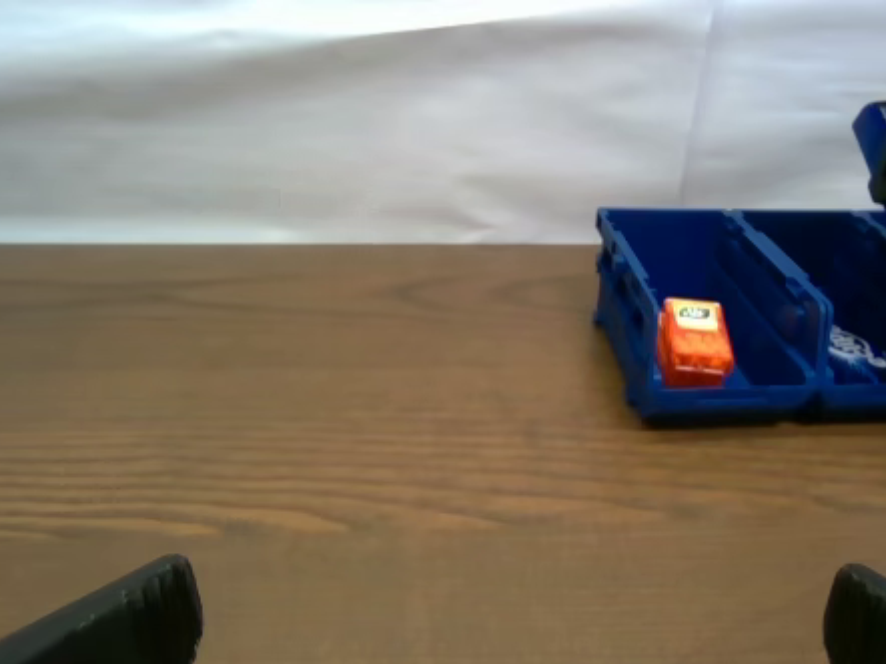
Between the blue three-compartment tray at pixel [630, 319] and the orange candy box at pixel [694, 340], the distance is four centimetres.
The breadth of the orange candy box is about four centimetres.
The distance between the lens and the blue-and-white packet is forty-two centimetres.
